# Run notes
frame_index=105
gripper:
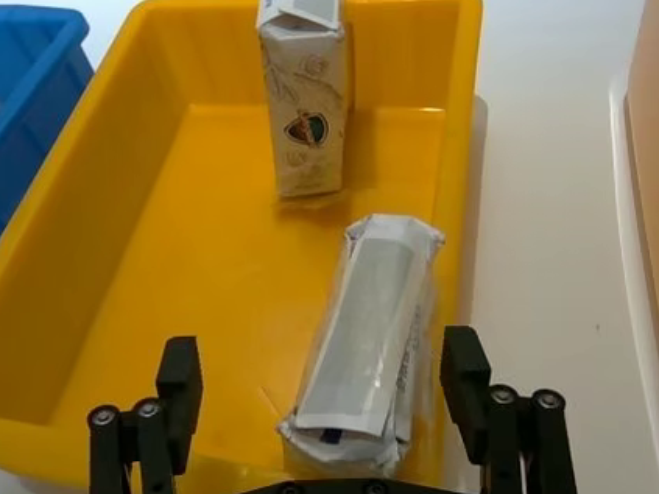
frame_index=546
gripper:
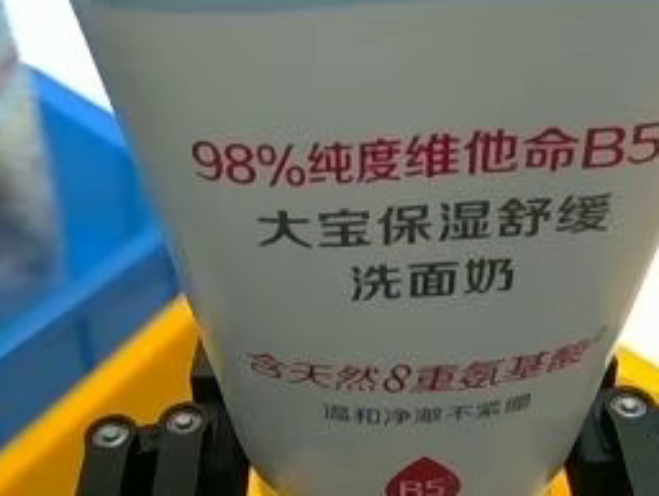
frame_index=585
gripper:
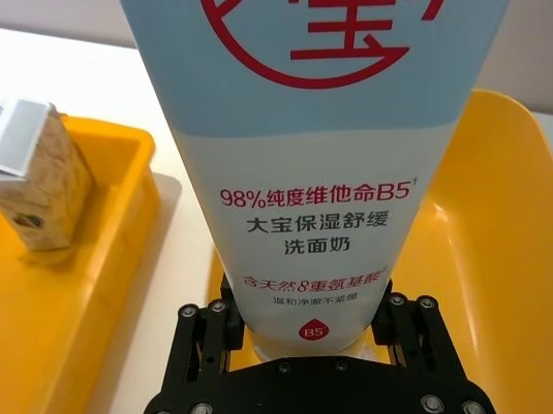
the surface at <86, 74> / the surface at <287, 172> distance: 42.5 cm
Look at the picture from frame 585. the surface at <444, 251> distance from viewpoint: 33.5 cm
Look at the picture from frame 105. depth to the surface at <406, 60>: 32.3 cm
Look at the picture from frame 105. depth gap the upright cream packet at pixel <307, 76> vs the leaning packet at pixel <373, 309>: 9.6 cm
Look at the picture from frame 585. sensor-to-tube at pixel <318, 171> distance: 8.1 cm
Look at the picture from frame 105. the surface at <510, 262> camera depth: 29.1 cm
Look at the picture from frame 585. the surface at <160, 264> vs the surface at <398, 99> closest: The surface at <398, 99>
